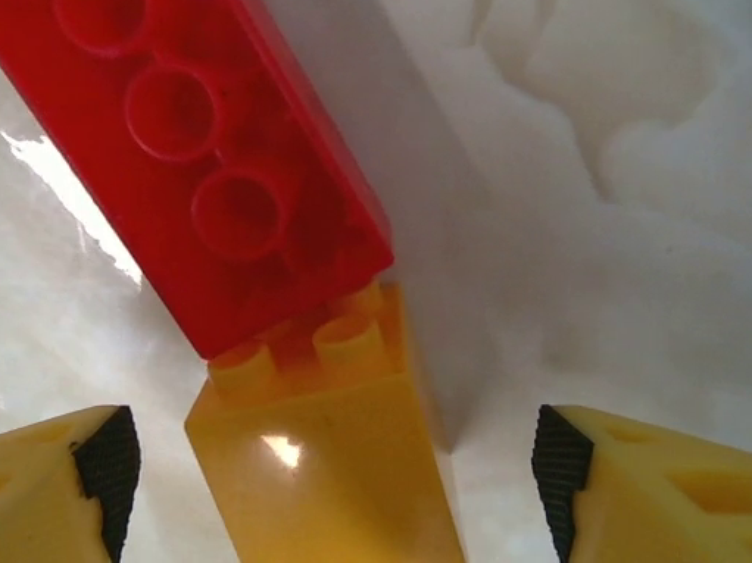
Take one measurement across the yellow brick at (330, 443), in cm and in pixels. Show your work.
Physical span ≈ 3.2 cm
Opposite edges: (203, 473), (426, 421)
Span in pixels = √((426 - 203)² + (473 - 421)²) = 229 px
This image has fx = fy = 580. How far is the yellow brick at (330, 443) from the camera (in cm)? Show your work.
Distance = focal length × physical span / span in pixels = 580 × 3.2 / 229 = 8.1 cm
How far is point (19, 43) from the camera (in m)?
0.074
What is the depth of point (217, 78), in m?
0.074
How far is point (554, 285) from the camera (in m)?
0.102
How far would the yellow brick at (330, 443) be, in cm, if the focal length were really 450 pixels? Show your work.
Distance = focal length × physical span / span in pixels = 450 × 3.2 / 229 = 6.3 cm
